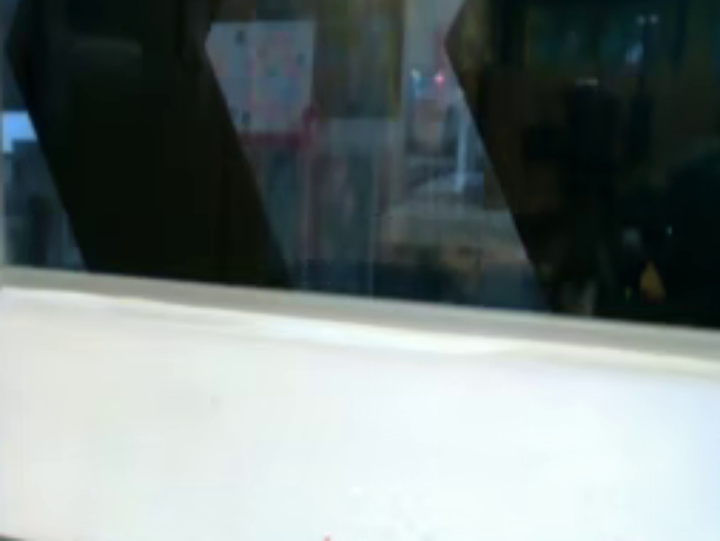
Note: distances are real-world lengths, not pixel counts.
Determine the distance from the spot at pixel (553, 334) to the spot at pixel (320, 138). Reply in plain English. Taking depth into account, the spot at pixel (553, 334) and the spot at pixel (320, 138) are 24.5 centimetres apart.
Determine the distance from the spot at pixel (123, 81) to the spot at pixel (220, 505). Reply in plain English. Taking depth into account, the spot at pixel (123, 81) and the spot at pixel (220, 505) are 39.5 centimetres apart.
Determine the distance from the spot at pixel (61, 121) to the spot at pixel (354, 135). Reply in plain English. Taking depth into account, the spot at pixel (61, 121) and the spot at pixel (354, 135) are 28.0 centimetres apart.
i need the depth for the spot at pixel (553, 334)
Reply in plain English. The z-distance from the camera to the spot at pixel (553, 334) is 76.5 centimetres.
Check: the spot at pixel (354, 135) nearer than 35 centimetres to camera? No.
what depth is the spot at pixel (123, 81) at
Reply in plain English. The depth of the spot at pixel (123, 81) is 82.1 centimetres.
